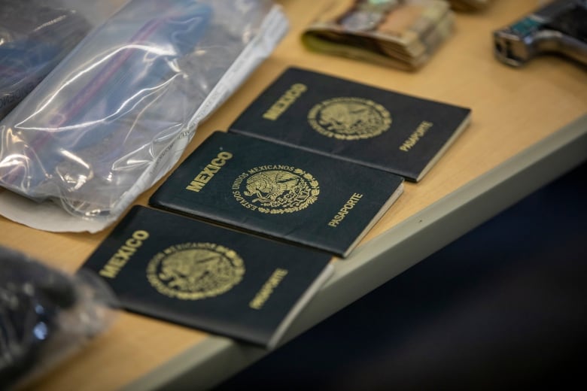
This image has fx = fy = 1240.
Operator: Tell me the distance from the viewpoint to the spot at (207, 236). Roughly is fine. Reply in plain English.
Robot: Measured from the camera, the spot at (207, 236) is 647 mm away.
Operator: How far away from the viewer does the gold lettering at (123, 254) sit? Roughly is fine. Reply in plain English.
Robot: Seen from the camera, the gold lettering at (123, 254) lies at a depth of 640 mm.
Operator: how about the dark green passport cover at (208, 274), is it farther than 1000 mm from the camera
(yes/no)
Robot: no
